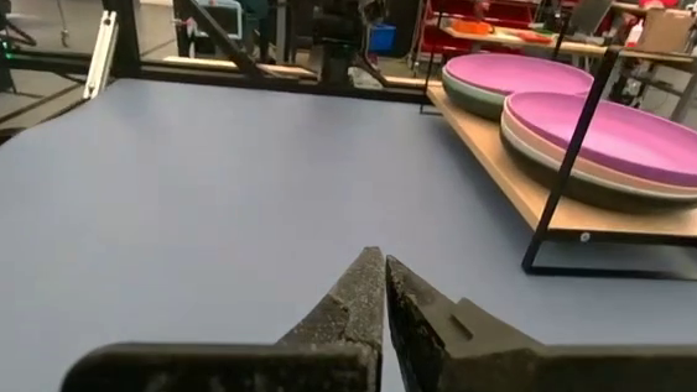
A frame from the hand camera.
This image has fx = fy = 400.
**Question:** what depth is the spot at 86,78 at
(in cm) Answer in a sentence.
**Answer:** Seen from the camera, the spot at 86,78 lies at a depth of 63.4 cm.

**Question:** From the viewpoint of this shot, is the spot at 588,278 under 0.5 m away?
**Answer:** yes

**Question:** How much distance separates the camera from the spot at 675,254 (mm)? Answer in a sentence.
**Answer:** From the viewpoint of this photo, the spot at 675,254 is 390 mm away.

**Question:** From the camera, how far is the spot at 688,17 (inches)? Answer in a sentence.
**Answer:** From the lens, the spot at 688,17 is about 105.0 in away.

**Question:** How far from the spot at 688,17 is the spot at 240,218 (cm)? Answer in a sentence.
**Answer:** In the real scene, the spot at 240,218 and the spot at 688,17 are separated by 349.5 cm, point to point.

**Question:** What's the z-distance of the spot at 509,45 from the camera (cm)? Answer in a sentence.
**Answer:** From the lens, the spot at 509,45 is about 268.1 cm away.

